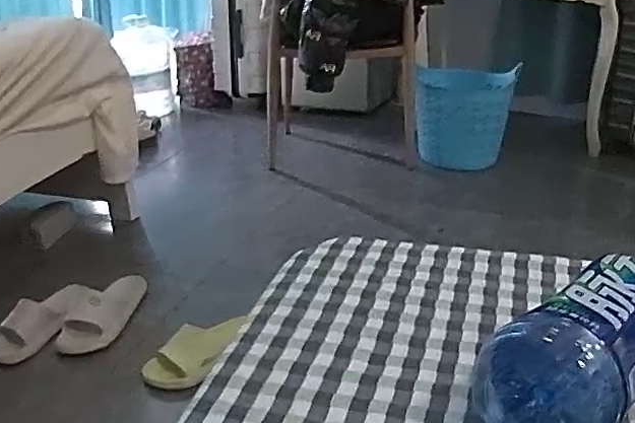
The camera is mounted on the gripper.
The picture puts the blue basket at a depth of 1.93 m.
The blue basket is roughly 0.30 m across.
